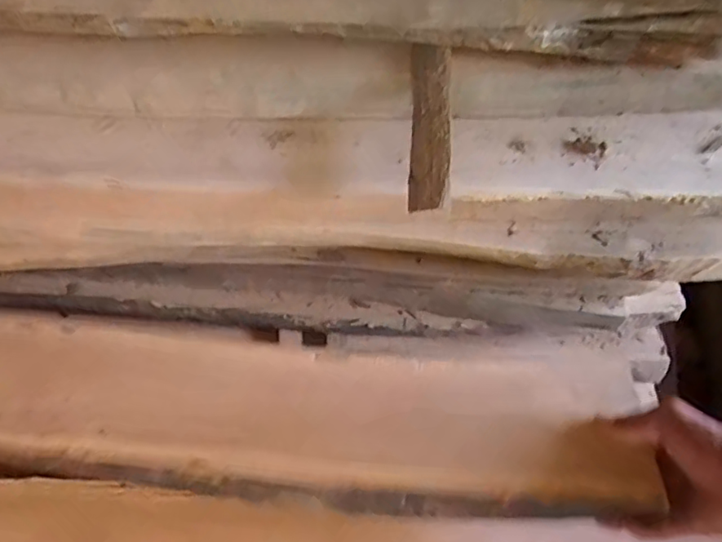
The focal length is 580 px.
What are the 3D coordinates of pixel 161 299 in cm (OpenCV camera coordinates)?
(-28.7, 4.1, 83.8)

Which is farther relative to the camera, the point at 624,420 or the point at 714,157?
the point at 714,157

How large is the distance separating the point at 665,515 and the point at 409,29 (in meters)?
0.529

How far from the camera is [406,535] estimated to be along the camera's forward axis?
0.593 metres

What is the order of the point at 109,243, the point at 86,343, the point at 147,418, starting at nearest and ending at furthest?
the point at 147,418 → the point at 86,343 → the point at 109,243

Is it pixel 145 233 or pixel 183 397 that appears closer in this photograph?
pixel 183 397

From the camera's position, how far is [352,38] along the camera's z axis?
2.154ft

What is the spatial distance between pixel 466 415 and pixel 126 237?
1.439ft

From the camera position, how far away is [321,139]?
67.9 cm

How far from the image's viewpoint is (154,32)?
671mm

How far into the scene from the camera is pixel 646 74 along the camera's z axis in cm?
65.7

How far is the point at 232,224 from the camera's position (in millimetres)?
672

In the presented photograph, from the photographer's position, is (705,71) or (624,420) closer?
(624,420)

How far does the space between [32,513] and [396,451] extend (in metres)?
0.386

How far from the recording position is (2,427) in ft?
1.852

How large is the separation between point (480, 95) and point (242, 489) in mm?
498

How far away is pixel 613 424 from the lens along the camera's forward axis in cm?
50.2

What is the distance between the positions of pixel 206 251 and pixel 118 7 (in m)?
0.288

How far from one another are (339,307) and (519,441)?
1.204 ft

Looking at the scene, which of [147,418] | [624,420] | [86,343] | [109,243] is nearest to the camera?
[624,420]

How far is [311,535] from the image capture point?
0.591 metres

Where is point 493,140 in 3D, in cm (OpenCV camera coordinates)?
(15.4, -15.2, 68.2)

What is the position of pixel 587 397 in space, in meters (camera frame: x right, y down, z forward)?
(0.208, 0.116, 0.537)
